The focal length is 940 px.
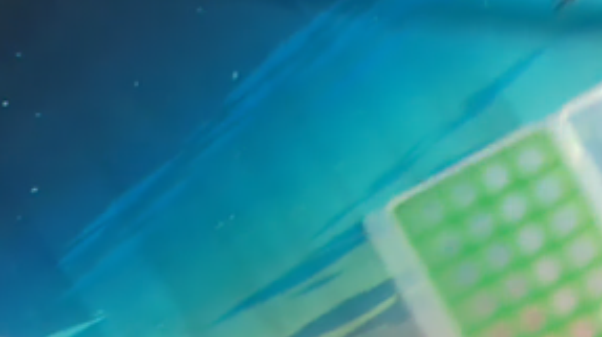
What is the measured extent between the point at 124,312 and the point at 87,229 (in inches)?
2.30

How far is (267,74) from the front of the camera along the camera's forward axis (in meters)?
0.60

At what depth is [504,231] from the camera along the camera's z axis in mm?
473

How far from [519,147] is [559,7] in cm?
17.4

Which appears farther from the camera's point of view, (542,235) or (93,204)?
(93,204)

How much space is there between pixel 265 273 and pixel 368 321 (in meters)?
0.07

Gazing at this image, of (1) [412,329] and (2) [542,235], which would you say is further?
(1) [412,329]

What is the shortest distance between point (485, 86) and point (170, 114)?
0.652ft

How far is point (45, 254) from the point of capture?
0.59 meters

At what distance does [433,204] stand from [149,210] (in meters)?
0.20

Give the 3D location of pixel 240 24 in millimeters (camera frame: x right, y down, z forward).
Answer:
(-39, -92, 606)

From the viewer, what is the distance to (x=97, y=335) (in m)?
0.58

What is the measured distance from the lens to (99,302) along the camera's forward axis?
1.924 feet

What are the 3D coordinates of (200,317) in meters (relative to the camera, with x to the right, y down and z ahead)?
(-0.063, 0.094, 0.591)

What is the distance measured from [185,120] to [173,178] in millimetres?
38

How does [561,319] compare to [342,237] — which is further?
[342,237]

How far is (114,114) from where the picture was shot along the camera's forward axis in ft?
1.96

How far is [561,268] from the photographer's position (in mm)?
473

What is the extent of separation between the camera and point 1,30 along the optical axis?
1.955 ft

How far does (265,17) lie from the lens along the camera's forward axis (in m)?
0.61

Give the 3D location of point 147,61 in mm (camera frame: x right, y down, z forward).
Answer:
(-98, -68, 601)
